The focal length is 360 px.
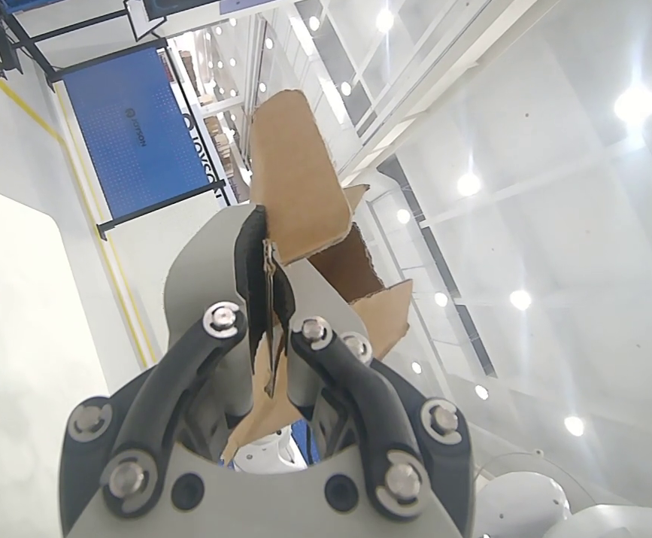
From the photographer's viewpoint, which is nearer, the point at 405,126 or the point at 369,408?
the point at 369,408

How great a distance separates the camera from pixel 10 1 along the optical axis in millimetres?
1875

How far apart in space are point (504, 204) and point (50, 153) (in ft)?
16.476

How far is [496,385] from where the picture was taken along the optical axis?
18.925 feet

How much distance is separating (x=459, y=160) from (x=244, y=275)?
18.461 ft

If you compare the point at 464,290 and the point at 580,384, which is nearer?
the point at 580,384

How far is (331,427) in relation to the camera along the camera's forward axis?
86 mm

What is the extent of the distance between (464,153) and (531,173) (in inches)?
36.53

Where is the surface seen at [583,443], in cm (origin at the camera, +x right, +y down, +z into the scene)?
(310.0, 209.6, 479.4)

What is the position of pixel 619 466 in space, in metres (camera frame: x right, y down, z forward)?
(3.304, 2.217, 4.465)

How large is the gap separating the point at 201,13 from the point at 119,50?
2.638ft

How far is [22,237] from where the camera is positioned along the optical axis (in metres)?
0.473

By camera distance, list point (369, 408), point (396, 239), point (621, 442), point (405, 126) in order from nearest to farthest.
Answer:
point (369, 408)
point (621, 442)
point (405, 126)
point (396, 239)

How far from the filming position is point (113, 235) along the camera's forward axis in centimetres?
282.7

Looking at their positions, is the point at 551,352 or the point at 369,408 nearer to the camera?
the point at 369,408

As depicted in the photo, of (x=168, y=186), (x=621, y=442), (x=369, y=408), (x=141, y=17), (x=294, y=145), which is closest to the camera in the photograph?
(x=369, y=408)

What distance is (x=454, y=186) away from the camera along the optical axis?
5.401m

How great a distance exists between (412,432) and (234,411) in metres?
0.046

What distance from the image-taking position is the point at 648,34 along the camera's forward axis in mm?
3291

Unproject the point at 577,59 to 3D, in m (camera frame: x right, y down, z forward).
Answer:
(2.631, -2.173, 3.815)

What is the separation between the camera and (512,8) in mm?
3755

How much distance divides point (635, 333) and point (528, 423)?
6.698 feet

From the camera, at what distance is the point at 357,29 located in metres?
4.702
